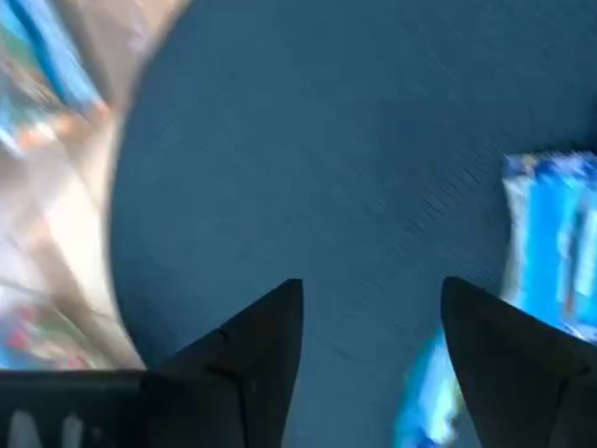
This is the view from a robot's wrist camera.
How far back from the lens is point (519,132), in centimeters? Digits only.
20.8
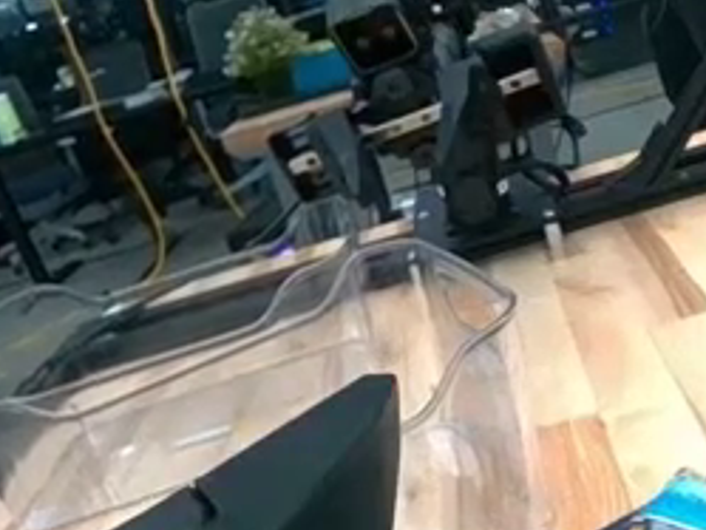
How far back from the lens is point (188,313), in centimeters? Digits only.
83.1
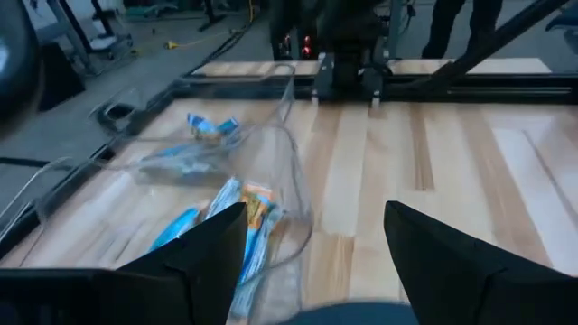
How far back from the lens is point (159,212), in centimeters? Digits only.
37.4
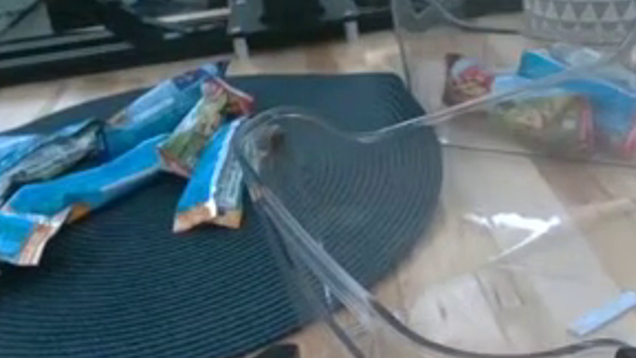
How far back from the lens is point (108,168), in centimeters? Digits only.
47.1
